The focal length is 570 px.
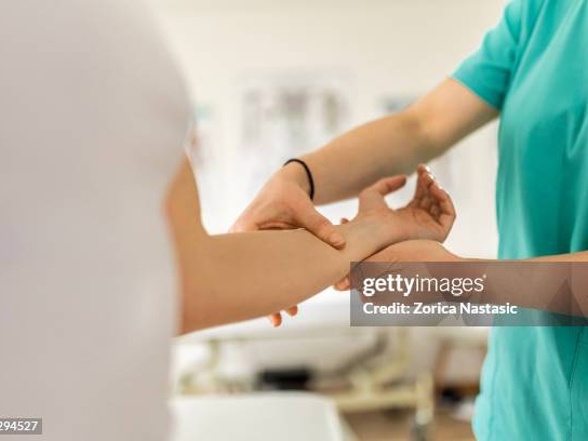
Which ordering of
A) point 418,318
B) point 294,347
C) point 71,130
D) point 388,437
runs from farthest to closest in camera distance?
point 294,347, point 388,437, point 418,318, point 71,130

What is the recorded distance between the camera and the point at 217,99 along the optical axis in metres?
3.80

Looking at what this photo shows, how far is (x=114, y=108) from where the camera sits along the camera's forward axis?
39 centimetres

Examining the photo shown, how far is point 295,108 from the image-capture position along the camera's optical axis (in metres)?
3.85

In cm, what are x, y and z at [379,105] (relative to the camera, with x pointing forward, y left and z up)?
(384, -58, 78)

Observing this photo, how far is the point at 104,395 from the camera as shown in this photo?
40 centimetres

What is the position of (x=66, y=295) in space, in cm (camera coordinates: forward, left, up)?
(39, 16, -5)

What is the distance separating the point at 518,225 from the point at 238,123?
3.10 meters

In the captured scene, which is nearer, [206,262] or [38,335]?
[38,335]

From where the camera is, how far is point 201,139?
374 centimetres

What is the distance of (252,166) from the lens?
12.4 feet

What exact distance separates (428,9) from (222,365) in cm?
272

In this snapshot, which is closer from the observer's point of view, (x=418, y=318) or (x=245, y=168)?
(x=418, y=318)

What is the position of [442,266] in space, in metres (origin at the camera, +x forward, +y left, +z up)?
(0.69, -0.18, -0.06)

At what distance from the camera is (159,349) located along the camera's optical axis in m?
0.41

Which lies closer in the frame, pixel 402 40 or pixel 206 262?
pixel 206 262

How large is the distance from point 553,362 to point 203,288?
0.52 metres

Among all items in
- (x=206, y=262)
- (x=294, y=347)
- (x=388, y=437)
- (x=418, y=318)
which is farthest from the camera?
(x=294, y=347)

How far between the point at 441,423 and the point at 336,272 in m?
2.89

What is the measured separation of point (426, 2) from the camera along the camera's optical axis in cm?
375

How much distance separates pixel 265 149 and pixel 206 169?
410 millimetres

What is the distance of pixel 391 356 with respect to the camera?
12.1ft

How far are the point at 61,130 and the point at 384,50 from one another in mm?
3683
